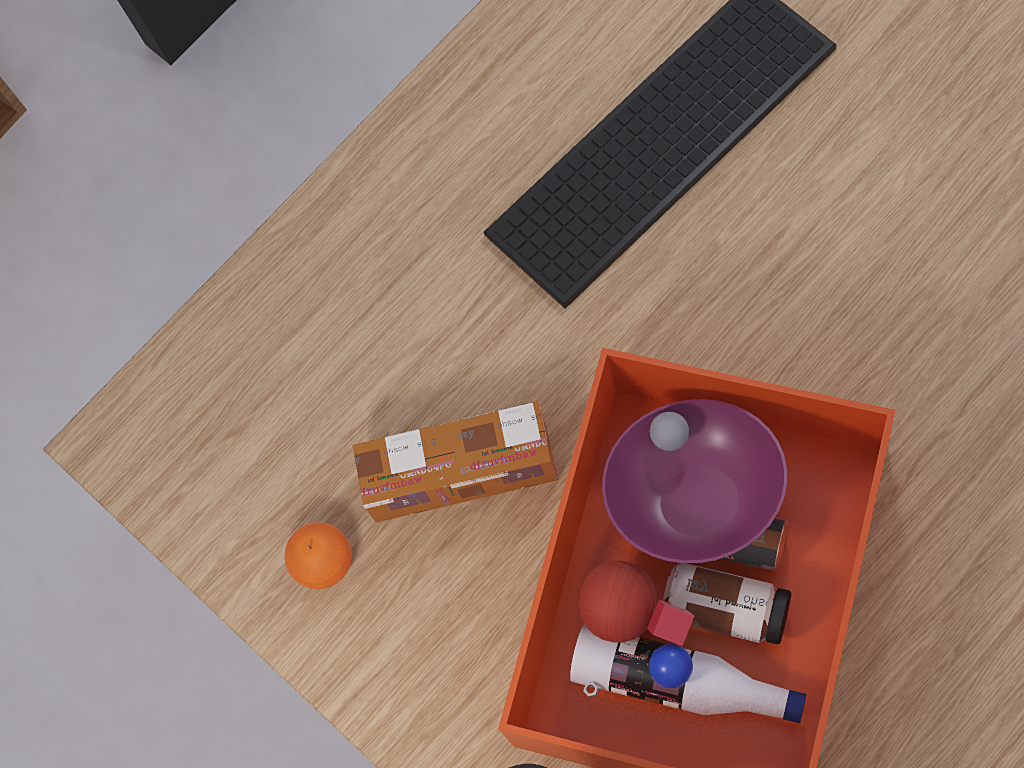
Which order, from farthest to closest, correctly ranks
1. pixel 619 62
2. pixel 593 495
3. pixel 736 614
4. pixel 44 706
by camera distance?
pixel 44 706 → pixel 619 62 → pixel 593 495 → pixel 736 614

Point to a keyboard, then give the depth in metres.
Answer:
(657, 144), 2.057 metres

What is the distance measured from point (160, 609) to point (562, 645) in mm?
1204

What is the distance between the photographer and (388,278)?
2.065m

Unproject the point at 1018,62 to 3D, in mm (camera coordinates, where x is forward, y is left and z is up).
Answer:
(2051, -566, 359)

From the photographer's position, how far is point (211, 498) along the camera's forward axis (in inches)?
78.98

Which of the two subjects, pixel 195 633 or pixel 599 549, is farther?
pixel 195 633

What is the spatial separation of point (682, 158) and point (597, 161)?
0.312 feet

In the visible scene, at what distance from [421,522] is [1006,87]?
0.809 m

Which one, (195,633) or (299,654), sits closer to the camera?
(299,654)

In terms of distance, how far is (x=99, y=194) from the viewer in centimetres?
319.4

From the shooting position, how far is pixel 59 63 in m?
3.294

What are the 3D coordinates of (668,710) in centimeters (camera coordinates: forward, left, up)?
(186.3, -15.9, -33.1)

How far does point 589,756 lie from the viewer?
1772 mm

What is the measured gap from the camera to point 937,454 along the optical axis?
191.7 centimetres

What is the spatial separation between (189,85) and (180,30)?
9.7 centimetres

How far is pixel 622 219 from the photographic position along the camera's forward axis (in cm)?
203.3

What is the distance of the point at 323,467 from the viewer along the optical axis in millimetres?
2001
